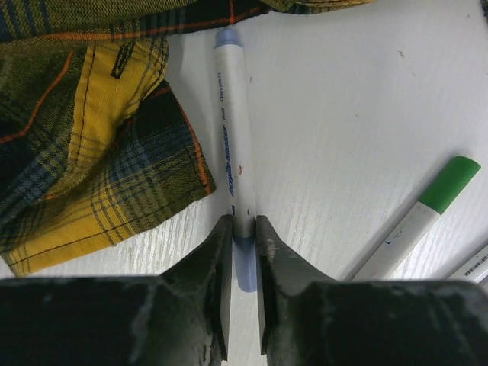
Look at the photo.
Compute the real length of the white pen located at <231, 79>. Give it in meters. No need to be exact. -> 0.12 meters.
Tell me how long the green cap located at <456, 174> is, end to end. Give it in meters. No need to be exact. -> 0.03 meters.
